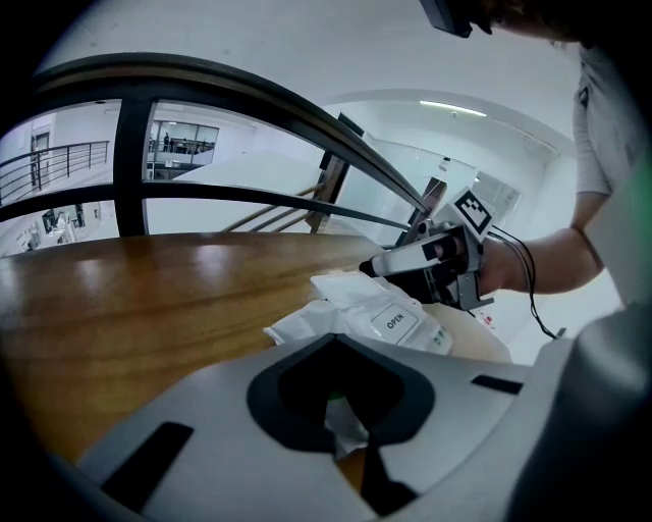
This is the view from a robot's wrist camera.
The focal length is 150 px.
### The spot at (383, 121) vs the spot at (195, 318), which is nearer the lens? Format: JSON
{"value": "spot at (195, 318)"}

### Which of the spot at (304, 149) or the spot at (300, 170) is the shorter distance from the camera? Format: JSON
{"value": "spot at (300, 170)"}

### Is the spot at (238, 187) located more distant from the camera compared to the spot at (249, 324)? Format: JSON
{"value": true}

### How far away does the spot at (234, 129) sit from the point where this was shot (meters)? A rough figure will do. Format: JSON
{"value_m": 3.6}

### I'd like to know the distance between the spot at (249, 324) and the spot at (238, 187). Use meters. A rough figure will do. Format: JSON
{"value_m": 0.3}

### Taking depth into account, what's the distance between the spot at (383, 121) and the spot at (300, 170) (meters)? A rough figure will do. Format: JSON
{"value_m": 3.1}

